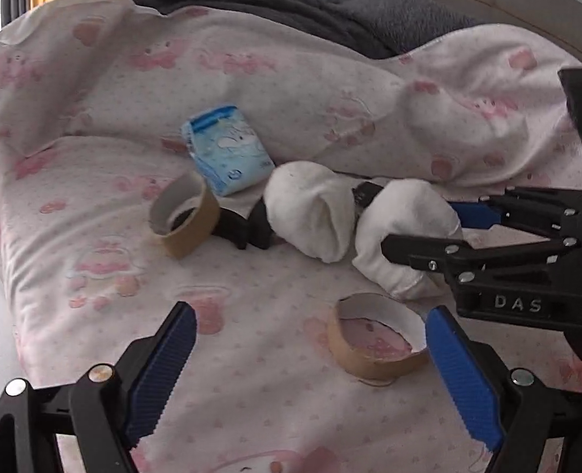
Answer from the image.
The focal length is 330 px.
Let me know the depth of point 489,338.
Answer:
~175 millimeters.
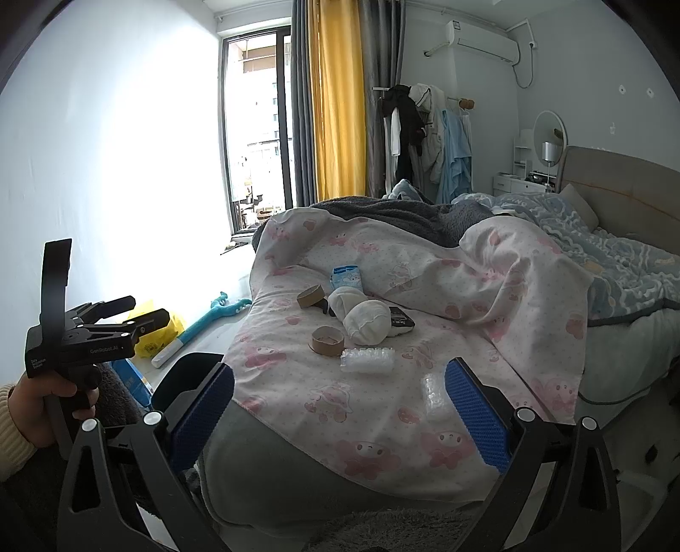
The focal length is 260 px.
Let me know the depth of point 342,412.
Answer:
~271 millimeters.
